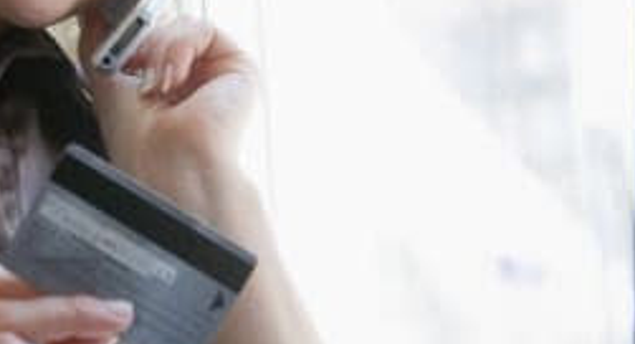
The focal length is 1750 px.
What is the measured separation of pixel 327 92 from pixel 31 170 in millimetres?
375

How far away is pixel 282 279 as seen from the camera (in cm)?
132

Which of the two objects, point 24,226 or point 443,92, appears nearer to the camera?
point 24,226

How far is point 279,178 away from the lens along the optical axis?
1638 mm

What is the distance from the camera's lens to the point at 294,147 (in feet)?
5.34

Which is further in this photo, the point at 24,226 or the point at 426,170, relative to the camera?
the point at 426,170

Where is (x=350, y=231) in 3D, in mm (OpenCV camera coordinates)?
(30, 54, 1580)

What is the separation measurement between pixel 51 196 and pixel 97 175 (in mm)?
26

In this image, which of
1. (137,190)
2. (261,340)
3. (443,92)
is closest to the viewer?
(137,190)

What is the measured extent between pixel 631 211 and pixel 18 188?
0.49m

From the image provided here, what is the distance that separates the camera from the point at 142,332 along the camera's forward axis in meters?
0.89

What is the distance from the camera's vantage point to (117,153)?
4.51ft

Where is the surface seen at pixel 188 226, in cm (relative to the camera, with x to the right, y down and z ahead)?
(-6, 3, 85)

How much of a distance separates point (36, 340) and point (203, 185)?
46cm

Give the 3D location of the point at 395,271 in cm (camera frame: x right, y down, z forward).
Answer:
(7, 9, 154)

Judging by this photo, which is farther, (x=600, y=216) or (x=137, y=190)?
(x=600, y=216)

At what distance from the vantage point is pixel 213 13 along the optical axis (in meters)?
1.73

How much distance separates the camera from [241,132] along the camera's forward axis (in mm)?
1382

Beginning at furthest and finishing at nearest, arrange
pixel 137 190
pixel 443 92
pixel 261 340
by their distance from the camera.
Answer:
pixel 443 92, pixel 261 340, pixel 137 190

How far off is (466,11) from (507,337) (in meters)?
0.28

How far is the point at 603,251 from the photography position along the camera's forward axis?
142 centimetres

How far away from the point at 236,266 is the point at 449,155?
67 cm

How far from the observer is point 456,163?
1.50 m
